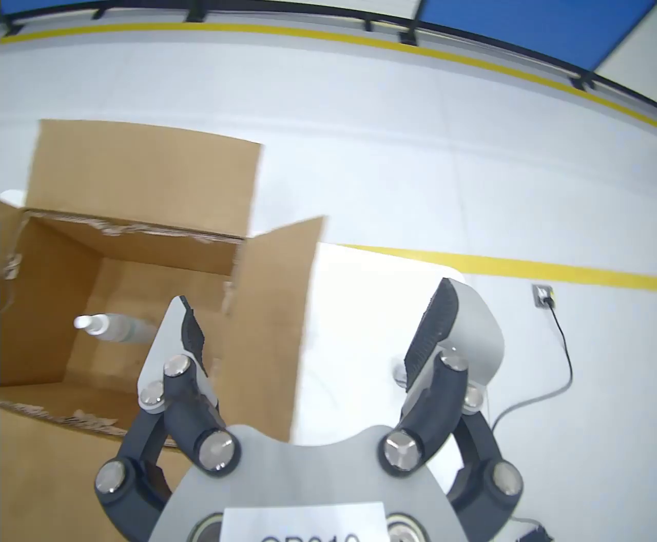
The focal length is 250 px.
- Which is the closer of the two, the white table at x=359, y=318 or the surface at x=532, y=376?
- The white table at x=359, y=318
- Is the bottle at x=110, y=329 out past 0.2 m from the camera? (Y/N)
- Y
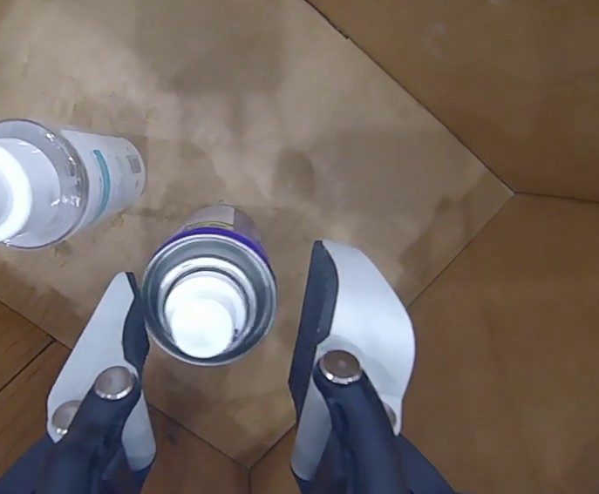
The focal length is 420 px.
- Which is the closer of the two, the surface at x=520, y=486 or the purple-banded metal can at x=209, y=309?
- The purple-banded metal can at x=209, y=309
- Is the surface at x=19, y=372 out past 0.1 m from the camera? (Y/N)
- Y
